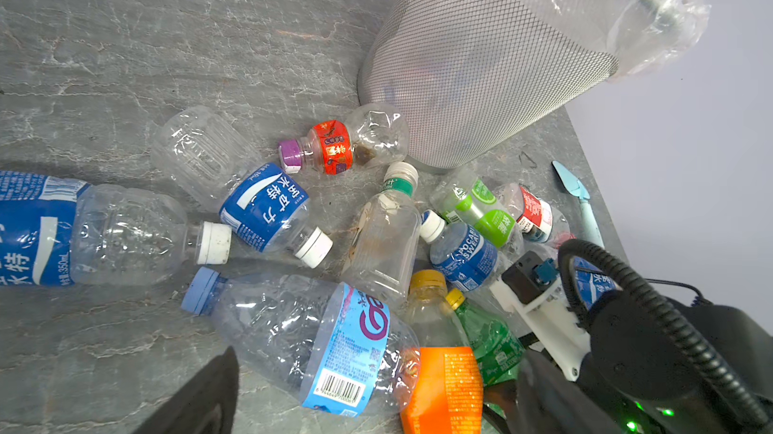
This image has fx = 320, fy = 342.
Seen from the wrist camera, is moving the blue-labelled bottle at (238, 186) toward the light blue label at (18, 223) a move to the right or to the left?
left
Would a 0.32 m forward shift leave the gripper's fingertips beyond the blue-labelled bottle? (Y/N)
Y
